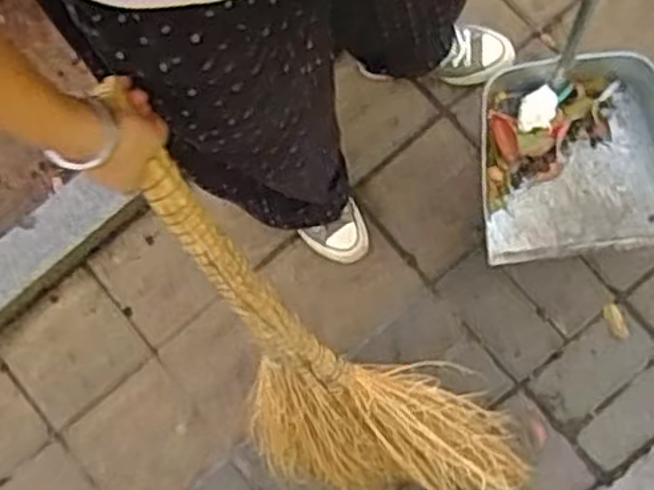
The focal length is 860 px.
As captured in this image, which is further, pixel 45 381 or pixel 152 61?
pixel 45 381

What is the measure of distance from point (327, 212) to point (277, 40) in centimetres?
63.4

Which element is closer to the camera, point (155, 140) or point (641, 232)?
point (155, 140)

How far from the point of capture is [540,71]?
123.6 cm

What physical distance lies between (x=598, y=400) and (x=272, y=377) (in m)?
0.543

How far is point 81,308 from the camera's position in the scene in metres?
1.406

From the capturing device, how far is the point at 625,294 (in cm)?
131.6

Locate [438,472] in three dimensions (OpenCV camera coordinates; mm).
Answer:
(151, 306, 1152)

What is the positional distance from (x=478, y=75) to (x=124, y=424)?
78.5 centimetres

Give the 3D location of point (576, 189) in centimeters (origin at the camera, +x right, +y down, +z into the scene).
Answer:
(35.4, -7.9, 121.6)

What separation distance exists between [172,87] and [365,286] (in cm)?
71.8

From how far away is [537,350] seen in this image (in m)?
1.316

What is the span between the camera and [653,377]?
127.8 centimetres

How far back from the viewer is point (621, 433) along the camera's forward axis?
1.266 meters

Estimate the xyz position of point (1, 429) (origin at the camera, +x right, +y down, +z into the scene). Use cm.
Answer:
(-52.0, 29.5, 138.2)

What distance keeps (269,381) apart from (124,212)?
51.3cm

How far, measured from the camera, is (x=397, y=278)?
1.359 m

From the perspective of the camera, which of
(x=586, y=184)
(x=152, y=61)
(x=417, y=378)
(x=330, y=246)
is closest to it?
(x=152, y=61)

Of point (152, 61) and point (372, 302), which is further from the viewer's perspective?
point (372, 302)

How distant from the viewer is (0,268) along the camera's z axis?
4.616 ft

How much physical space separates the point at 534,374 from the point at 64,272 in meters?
0.771

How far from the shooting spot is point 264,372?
1030 millimetres

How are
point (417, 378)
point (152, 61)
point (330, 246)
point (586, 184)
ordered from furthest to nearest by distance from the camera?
point (330, 246) → point (586, 184) → point (417, 378) → point (152, 61)
